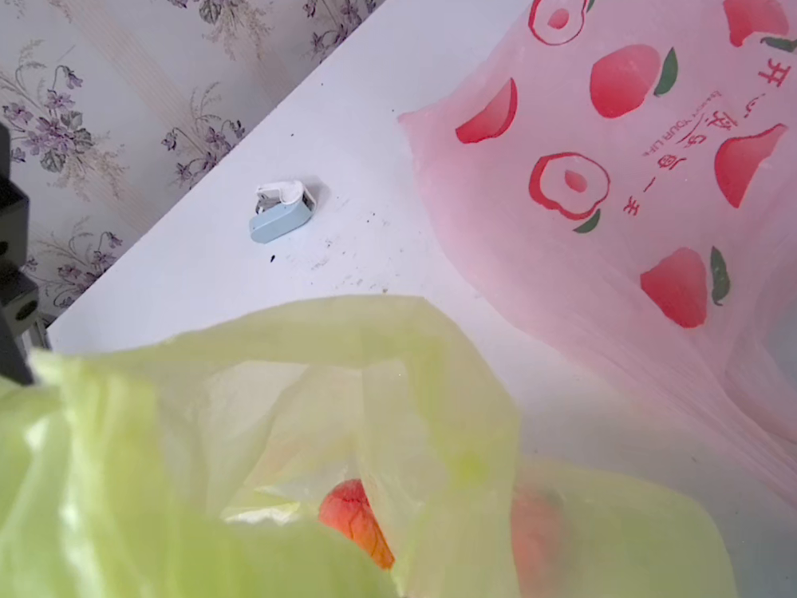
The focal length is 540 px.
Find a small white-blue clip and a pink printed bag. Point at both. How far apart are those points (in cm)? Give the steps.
Small white-blue clip: pixel (280, 209), depth ≈ 51.3 cm
Pink printed bag: pixel (764, 180), depth ≈ 36.2 cm
Offset across the image ≈ 35.3 cm
Depth offset = 51.3 - 36.2 = 15.1 cm
Straight-line distance = √(offset across the image² + depth offset²) = √(35.3² + 15.1²) = 38.4 cm
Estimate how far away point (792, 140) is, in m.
0.366
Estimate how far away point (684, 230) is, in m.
0.369
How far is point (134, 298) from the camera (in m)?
0.581
